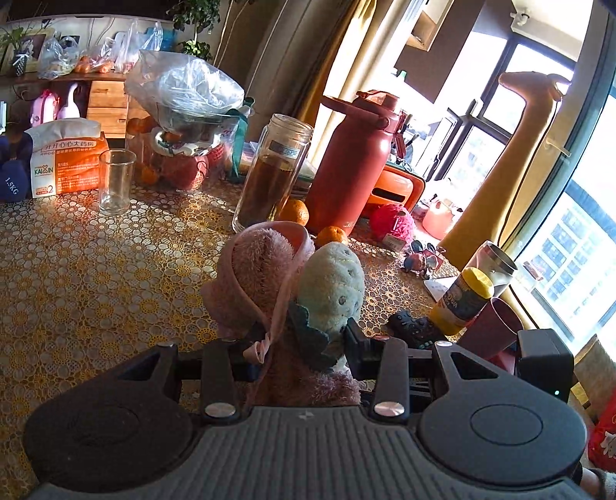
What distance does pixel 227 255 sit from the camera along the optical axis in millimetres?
139

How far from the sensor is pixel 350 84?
142.9 cm

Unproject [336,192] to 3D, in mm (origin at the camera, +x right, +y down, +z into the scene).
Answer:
(52, -104, 462)

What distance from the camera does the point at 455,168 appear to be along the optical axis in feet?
8.495

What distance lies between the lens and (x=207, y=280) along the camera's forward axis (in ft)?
1.063

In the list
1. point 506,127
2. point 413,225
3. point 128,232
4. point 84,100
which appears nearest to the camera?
point 128,232

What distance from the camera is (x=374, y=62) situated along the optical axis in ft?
4.533

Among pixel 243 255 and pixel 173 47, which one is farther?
pixel 173 47

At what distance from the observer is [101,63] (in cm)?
97.8

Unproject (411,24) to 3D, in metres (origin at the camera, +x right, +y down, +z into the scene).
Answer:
(0.663, -1.440, 1.256)

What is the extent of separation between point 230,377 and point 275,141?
0.310 metres

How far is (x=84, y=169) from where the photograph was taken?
31.5cm

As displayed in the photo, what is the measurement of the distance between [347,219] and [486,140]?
8.879 ft

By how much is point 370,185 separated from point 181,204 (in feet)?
1.020

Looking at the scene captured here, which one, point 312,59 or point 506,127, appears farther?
point 506,127

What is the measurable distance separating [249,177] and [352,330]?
0.307 m

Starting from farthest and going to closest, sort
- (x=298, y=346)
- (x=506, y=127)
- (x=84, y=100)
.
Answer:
1. (x=506, y=127)
2. (x=84, y=100)
3. (x=298, y=346)

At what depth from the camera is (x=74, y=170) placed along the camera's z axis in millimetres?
303

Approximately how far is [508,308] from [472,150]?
2.721 m

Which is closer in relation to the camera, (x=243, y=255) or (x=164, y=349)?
(x=164, y=349)

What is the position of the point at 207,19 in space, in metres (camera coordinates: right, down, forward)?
(-0.536, -1.308, 1.121)

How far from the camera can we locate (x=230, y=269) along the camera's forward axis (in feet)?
0.441

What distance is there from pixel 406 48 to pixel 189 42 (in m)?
1.780
